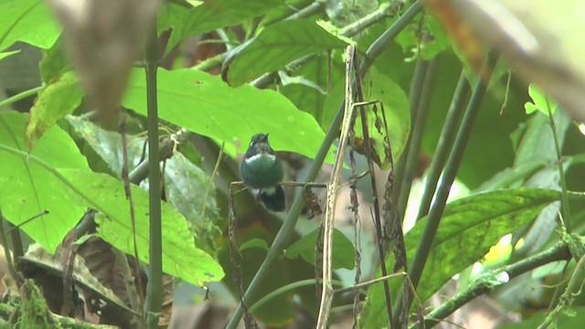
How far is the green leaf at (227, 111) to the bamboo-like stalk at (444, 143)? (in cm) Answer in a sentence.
The real-world distance between the green leaf at (227, 111) and the bamboo-like stalk at (444, 143) is approximately 17.1 centimetres.
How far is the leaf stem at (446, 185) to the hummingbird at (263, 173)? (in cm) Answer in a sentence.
The real-world distance between the leaf stem at (446, 185) and the hummingbird at (263, 173) is approximately 13.3 centimetres.
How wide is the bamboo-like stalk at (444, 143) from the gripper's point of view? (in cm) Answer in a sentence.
In reality, the bamboo-like stalk at (444, 143) is 1.0 centimetres wide.
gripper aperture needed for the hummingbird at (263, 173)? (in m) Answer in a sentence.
The real-world width of the hummingbird at (263, 173) is close to 0.030 metres.
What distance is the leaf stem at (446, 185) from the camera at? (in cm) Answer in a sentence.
Relative to the camera, the leaf stem at (446, 185) sits at a depth of 91.7 centimetres.
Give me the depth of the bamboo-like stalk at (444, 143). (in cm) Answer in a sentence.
The bamboo-like stalk at (444, 143) sits 102.6 centimetres from the camera.
